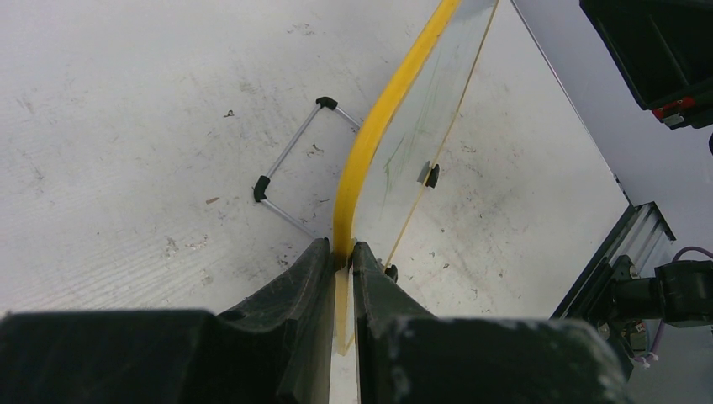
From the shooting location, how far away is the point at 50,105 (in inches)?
11.41

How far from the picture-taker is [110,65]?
0.321 m

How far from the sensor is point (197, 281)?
1.001 feet

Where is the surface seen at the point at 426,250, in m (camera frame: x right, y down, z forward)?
(0.087, 0.052, 0.437)

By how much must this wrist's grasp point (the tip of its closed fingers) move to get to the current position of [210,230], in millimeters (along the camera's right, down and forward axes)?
(-122, 4, 172)

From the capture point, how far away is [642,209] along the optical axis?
750mm

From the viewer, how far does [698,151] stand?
671mm

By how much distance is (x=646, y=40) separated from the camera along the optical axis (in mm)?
216

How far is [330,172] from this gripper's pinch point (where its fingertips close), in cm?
25.7

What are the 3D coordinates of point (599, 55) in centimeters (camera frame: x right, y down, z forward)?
(49.2, -30.2, 72.0)

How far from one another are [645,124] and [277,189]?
0.757 meters

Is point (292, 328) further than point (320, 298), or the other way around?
point (320, 298)

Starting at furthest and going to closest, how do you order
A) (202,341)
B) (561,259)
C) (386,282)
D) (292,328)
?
(561,259) → (386,282) → (292,328) → (202,341)

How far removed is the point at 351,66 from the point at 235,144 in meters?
0.193

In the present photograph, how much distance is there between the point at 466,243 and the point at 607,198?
16.16 inches

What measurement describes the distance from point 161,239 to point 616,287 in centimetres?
65.3

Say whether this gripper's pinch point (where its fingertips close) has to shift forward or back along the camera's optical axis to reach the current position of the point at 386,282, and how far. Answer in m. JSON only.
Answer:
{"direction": "back", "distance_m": 0.052}

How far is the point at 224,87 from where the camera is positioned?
368 millimetres

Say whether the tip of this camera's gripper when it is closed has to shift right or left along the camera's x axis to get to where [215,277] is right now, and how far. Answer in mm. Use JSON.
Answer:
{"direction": "left", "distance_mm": 115}

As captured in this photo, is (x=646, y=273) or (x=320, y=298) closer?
(x=320, y=298)

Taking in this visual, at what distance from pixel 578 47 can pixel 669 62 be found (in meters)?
0.640

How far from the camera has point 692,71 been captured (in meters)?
0.211

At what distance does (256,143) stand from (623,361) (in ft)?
2.075

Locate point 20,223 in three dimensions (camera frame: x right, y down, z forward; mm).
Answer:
(-241, 12, 259)

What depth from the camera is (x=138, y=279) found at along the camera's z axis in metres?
0.285

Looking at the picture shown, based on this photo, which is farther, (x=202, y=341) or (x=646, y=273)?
(x=646, y=273)

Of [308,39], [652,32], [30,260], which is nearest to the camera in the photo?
[652,32]
